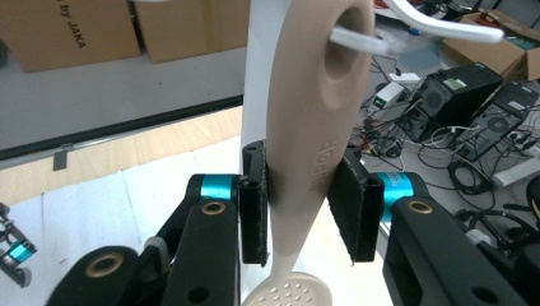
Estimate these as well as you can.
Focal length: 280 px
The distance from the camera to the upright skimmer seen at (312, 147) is 8 cm.
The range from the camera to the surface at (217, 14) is 165 cm.
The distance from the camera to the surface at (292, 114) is 7 cm.
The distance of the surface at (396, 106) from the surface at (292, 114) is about 167 cm.
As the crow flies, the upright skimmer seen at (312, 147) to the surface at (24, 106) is 181 cm.
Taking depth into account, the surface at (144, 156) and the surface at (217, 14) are 139 cm apart.
